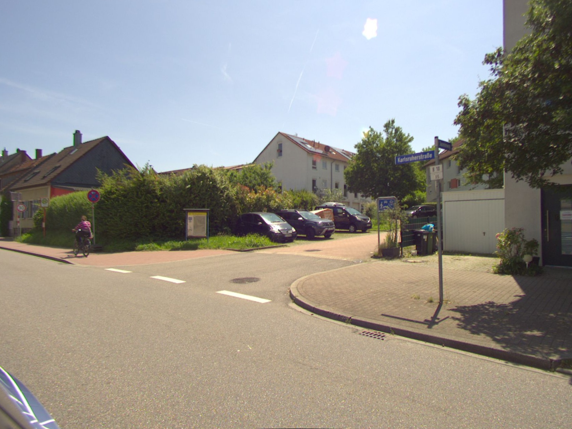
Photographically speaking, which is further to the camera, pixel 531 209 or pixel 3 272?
pixel 3 272

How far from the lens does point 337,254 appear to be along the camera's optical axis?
13.2 m

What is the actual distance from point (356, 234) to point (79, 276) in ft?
56.2

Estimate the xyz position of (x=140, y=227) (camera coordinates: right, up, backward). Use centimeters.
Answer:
(-719, -64, -1806)

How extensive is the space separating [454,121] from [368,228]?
59.3ft

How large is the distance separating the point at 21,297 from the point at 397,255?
1034cm

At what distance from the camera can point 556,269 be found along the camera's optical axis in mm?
8533

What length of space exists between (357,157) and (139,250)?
106 ft

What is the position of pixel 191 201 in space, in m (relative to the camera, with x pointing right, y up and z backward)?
(-4.95, 0.65, -19.06)

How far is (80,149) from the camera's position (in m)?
37.0

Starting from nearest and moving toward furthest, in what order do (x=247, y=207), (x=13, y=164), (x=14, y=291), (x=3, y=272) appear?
(x=14, y=291)
(x=3, y=272)
(x=247, y=207)
(x=13, y=164)

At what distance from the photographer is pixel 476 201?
1351cm

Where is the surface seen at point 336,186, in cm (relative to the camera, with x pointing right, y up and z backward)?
(785, 427, -5505)

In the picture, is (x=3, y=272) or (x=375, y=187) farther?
(x=375, y=187)

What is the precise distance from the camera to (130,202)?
18.0 metres

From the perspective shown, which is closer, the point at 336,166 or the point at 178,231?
the point at 178,231

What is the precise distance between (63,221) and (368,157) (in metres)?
32.1

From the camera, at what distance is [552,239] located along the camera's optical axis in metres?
9.03

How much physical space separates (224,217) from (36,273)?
1091 centimetres

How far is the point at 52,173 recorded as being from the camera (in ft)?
110

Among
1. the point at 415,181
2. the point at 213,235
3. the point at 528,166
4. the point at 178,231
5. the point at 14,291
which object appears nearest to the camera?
the point at 528,166

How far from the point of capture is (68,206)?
887 inches

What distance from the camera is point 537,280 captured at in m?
7.47
